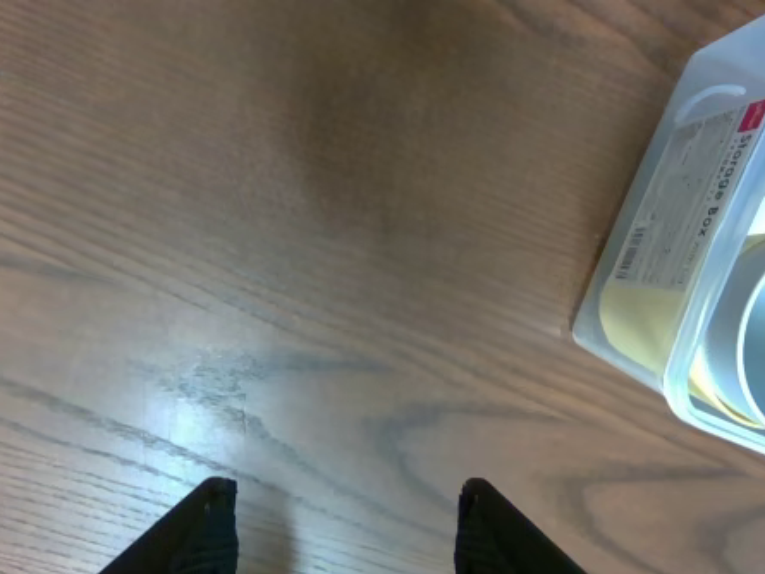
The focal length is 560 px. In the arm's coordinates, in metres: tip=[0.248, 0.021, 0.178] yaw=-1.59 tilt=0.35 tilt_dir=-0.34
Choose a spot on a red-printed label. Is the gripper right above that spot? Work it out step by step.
Red-printed label: pixel (755, 112)
Where the gripper would land: (291, 334)
Error right in the image ~ 0.168 m
Error up in the image ~ 0.096 m
Image right, in the arm's axes = (cos(yaw), sin(yaw)) = (cos(-1.59), sin(-1.59)) = (-0.019, -1.000)
Image up, in the arm's axes = (-sin(yaw), cos(yaw)) = (1.000, -0.019)
Move = error right * image right + error up * image up = 0.168 * (-0.019, -1.000) + 0.096 * (1.000, -0.019) = (0.093, -0.170) m
New position = tip + move = (0.248, 0.021) + (0.093, -0.170) = (0.341, -0.149) m
Distance to move = sqrt(0.093**2 + (-0.170)**2) = 0.194 m
Lined up (within 0.02 m)? 0.194 >= 0.02, so no
